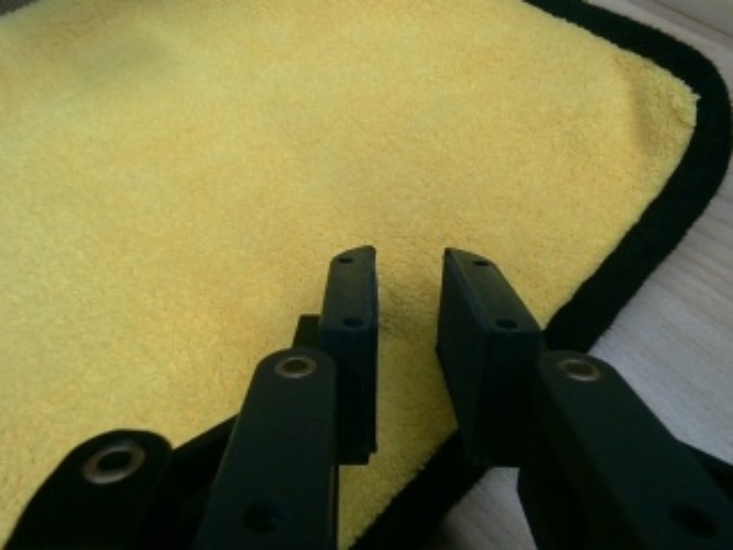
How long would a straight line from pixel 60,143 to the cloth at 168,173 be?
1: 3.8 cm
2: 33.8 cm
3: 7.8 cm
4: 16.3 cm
1
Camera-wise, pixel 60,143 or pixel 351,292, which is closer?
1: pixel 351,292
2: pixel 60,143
1
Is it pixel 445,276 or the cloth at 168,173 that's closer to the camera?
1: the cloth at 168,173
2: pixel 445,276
2
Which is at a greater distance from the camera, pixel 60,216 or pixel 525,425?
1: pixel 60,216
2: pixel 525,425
1
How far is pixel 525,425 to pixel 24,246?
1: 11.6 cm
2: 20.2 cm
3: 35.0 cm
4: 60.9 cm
1
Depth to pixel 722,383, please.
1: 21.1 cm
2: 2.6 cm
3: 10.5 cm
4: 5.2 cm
3
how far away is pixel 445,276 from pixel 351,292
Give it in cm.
2.1 cm.
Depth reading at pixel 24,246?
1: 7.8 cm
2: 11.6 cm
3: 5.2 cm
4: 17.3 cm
2
